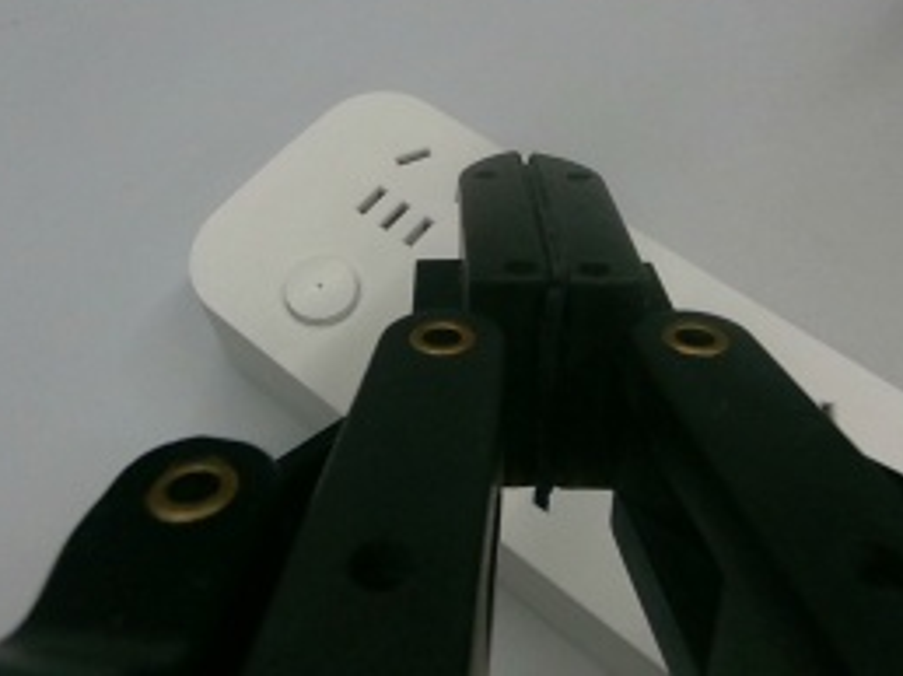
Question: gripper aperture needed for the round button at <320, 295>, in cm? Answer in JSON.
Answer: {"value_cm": 1.4}

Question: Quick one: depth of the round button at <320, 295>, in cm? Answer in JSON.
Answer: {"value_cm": 14.8}

